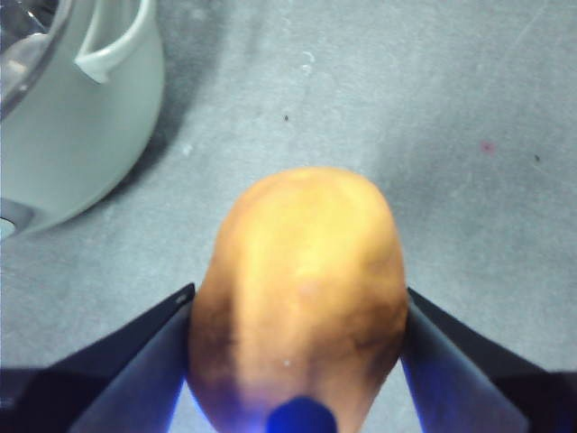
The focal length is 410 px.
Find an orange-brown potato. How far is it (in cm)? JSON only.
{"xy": [299, 289], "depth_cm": 9.2}
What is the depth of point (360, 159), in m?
0.326
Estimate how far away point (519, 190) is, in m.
0.308
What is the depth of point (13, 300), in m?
0.328
